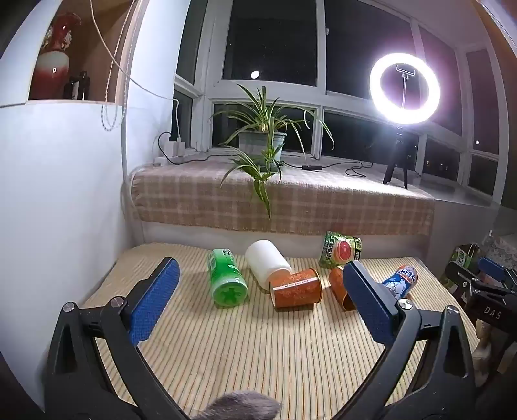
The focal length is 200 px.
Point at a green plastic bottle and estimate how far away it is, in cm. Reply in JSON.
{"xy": [228, 289], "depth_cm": 31.5}
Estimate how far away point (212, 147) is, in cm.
120.7
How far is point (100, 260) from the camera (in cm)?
35.8
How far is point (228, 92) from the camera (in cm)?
104.3
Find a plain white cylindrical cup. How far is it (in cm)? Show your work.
Position in the image: (266, 263)
Opposite edges: (253, 272), (280, 252)
Size in the image = sqrt((280 - 253)^2 + (272 - 252)^2) = 34 px
Real size: about 6.8 cm
Distance from the camera = focal length * real size / size in the image = 200 * 6.8 / 34 = 40.0 cm
